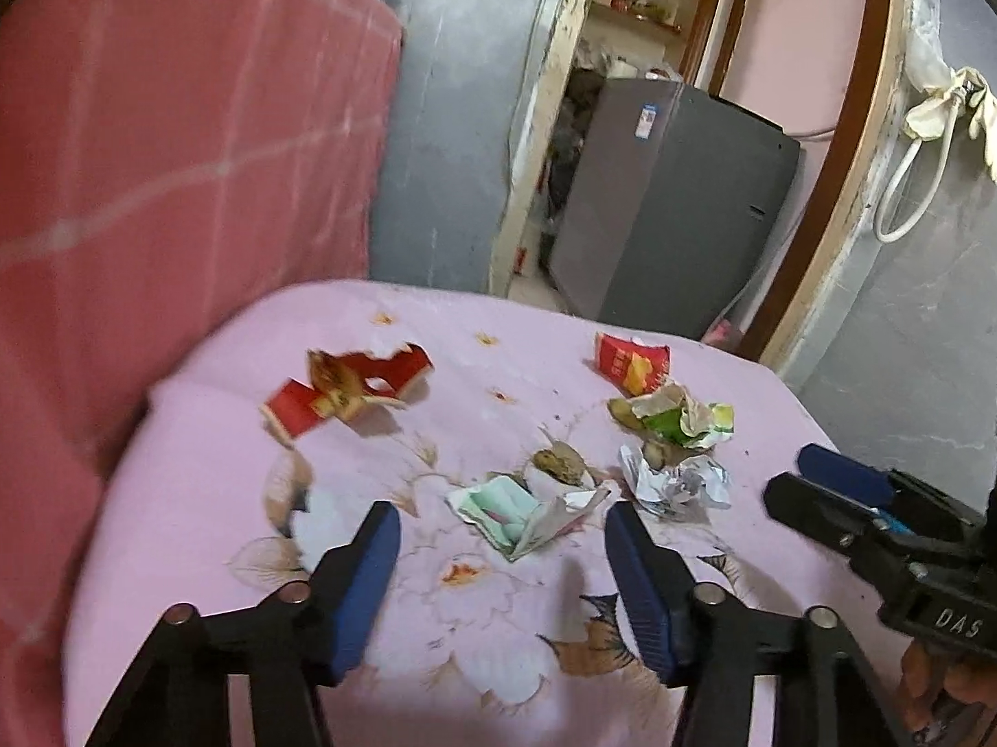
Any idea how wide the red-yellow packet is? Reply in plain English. Width-wise, the red-yellow packet comes in at 3.3 centimetres.
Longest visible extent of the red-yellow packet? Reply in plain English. Based on the photo, the length of the red-yellow packet is estimated at 4.6 centimetres.
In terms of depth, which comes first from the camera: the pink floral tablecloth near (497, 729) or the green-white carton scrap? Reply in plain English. Looking at the pink floral tablecloth and the green-white carton scrap, what sits nearer the lens is the pink floral tablecloth.
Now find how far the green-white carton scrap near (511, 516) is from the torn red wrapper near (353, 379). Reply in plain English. A straight line from the torn red wrapper near (353, 379) to the green-white carton scrap would be 8.6 centimetres long.
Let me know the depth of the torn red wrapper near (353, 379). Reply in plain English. From where the picture was taken, the torn red wrapper near (353, 379) is about 17.1 centimetres away.
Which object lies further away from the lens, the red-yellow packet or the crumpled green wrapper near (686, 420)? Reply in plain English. Of the pair the red-yellow packet and the crumpled green wrapper near (686, 420), the one farther out is the red-yellow packet.
